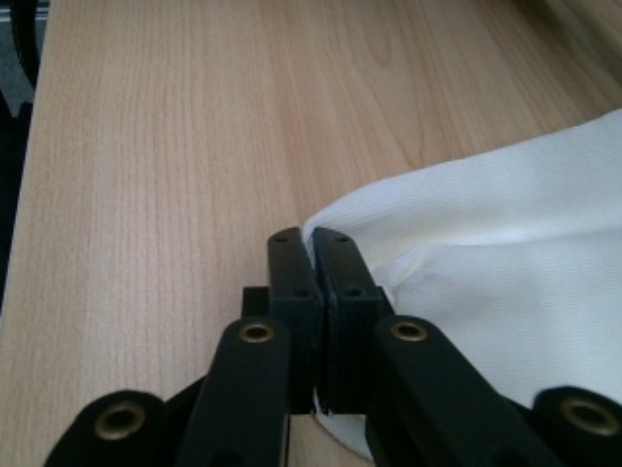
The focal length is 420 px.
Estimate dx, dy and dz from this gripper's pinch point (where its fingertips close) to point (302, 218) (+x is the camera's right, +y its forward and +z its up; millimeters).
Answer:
(-2, 17, 11)

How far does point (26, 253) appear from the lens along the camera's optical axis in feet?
0.371

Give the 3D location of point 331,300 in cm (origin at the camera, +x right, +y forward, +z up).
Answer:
(0.4, 7.8, -1.2)

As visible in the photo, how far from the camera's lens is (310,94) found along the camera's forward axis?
0.502ft

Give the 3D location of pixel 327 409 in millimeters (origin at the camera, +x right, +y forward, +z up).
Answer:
(3, 81, -34)

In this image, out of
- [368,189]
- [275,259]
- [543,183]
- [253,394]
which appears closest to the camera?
[253,394]

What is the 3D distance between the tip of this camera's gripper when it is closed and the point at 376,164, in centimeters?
4.7

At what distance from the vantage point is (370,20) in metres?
0.176

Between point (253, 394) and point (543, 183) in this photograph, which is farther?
point (543, 183)

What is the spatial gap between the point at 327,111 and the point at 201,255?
0.226 ft

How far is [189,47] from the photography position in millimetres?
157

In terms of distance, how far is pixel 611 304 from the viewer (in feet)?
0.340

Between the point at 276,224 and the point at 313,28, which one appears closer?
the point at 276,224

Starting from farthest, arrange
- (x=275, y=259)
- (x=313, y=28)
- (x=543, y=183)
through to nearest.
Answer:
(x=313, y=28) → (x=543, y=183) → (x=275, y=259)

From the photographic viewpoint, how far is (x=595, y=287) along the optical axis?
0.106 m

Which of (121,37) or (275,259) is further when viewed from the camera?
(121,37)

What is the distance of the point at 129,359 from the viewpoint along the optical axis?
0.343 ft

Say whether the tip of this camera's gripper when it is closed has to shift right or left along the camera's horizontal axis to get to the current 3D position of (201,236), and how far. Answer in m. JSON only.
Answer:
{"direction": "left", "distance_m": 0.031}

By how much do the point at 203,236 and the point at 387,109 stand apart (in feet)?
0.264

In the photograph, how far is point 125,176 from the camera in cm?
12.9

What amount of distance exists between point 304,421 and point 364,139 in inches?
3.75

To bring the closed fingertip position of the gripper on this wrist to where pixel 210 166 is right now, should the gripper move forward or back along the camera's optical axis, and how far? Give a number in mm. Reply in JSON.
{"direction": "forward", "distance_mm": 21}

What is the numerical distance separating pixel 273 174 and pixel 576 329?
0.090m

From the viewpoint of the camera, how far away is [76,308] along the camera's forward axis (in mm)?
108

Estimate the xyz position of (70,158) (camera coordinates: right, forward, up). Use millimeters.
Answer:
(-77, 129, 24)

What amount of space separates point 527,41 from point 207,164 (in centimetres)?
14.1

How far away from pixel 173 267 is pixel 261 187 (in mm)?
37
